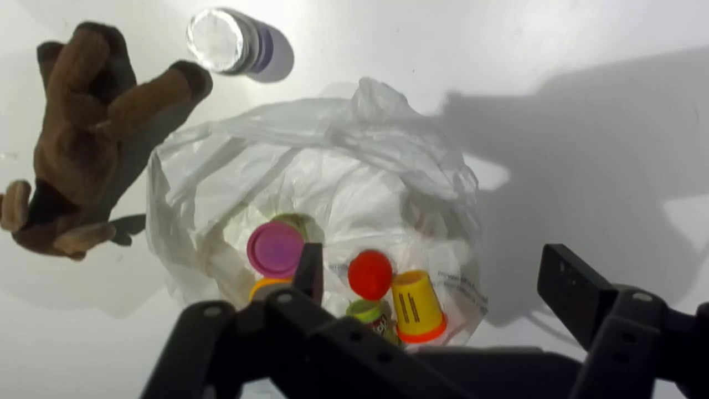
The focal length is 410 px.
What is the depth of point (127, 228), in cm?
40.9
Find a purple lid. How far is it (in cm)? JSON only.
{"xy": [276, 249], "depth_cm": 35.6}
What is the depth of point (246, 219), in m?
0.394
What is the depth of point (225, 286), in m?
0.386
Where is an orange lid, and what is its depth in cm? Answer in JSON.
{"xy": [416, 305], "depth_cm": 38.6}
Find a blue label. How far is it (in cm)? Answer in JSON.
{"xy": [224, 42], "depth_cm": 27.3}
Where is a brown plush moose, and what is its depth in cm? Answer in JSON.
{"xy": [77, 155], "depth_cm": 29.7}
